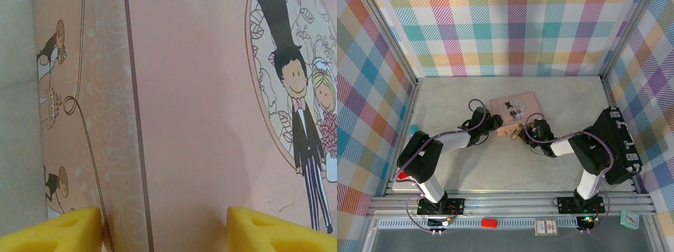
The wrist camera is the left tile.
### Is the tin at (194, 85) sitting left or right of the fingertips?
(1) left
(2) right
2

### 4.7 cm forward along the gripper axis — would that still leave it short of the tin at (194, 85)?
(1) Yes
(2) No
2

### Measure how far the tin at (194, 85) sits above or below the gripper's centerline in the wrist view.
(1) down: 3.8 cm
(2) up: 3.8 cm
2

